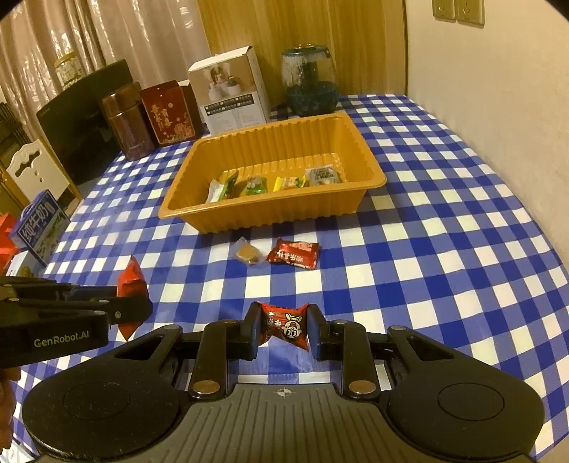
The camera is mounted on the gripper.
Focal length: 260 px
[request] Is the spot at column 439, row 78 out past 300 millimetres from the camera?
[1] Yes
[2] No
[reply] 1
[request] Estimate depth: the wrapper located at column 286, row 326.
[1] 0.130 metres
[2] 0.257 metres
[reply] 1
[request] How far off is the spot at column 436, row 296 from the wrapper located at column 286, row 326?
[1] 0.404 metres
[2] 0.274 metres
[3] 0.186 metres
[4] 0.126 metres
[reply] 3
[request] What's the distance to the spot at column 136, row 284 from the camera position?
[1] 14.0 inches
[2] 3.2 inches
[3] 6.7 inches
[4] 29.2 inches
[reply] 3
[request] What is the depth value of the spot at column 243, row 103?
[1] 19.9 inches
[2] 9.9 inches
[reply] 1
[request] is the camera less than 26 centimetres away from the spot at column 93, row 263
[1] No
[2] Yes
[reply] 1
